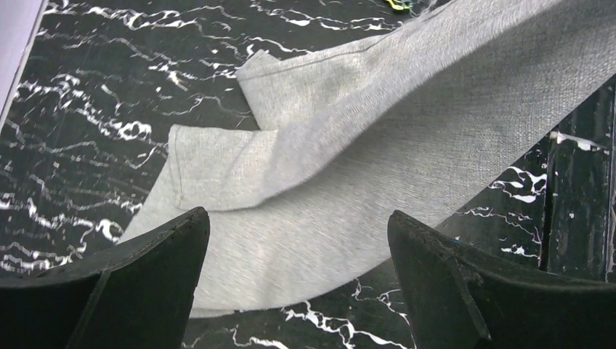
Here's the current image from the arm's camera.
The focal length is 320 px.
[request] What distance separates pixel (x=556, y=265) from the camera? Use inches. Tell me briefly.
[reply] Maybe 14.3 inches.
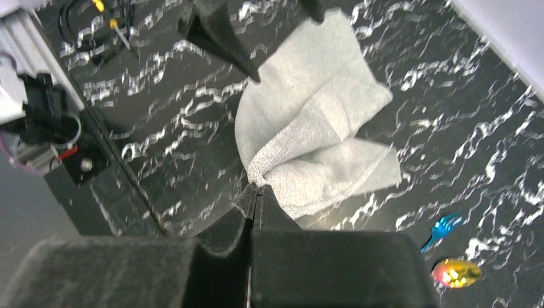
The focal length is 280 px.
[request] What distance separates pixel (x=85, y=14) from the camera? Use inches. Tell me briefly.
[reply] Maybe 21.9 inches.
